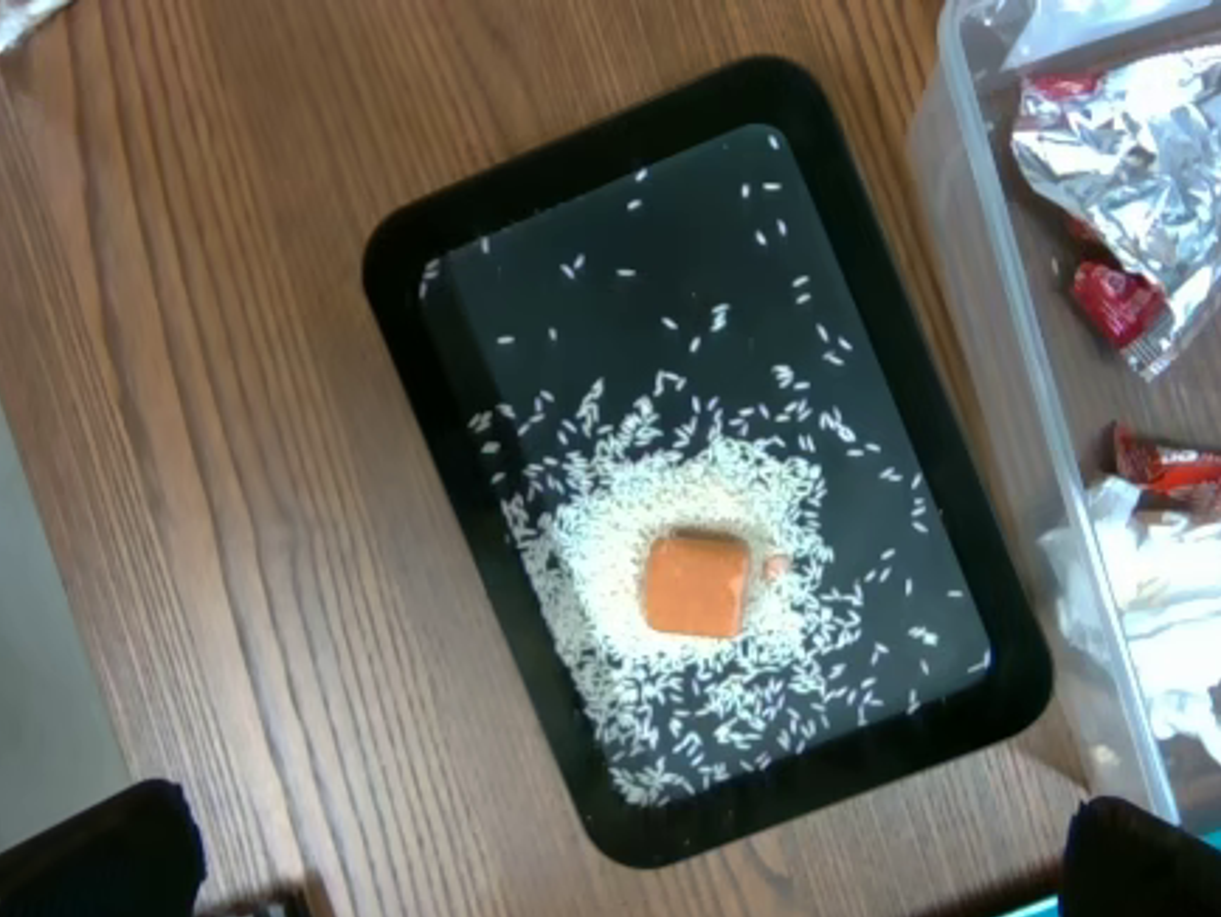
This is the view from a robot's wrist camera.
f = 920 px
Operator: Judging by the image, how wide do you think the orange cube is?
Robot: ~1.6 inches
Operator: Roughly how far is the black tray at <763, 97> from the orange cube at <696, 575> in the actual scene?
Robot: ~7.6 inches
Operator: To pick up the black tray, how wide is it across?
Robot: ~7.9 inches
